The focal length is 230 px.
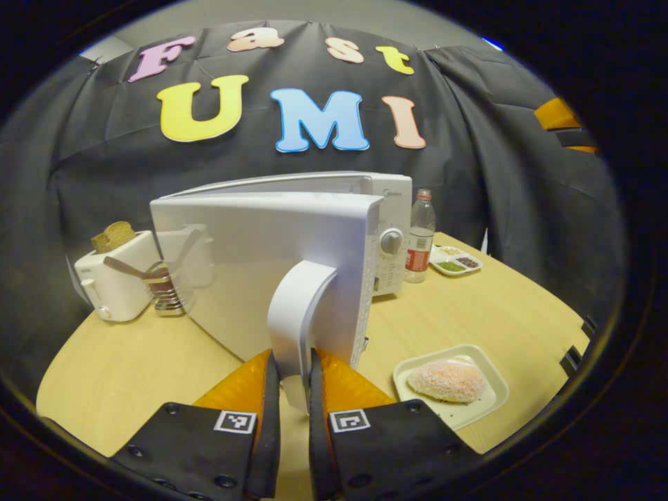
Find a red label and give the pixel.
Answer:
(417,261)

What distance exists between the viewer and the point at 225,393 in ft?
0.249

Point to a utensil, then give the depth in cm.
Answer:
[164,289], 34.2 cm

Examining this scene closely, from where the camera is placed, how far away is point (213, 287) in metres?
0.205

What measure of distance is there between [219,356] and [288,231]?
1.007ft

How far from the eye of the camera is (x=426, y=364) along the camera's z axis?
0.269 metres

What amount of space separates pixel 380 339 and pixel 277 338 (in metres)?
0.288

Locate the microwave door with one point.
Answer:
(265,258)

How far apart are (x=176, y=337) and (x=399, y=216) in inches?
18.95

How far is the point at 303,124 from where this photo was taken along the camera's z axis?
2.276 ft

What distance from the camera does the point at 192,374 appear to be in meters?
0.236

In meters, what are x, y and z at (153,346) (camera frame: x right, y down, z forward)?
(-0.318, 0.202, 0.266)

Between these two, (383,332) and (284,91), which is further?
(284,91)

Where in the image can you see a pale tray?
(492, 403)

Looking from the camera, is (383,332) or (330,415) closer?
(330,415)

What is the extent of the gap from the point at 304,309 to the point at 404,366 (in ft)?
0.848

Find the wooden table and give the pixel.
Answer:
(125, 376)

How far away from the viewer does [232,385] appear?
0.084 metres

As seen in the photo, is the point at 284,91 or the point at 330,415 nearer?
the point at 330,415

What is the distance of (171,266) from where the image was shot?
28.2 centimetres

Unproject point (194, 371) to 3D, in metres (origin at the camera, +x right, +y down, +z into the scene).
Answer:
(-0.205, 0.214, 0.243)

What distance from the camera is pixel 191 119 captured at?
52.1cm
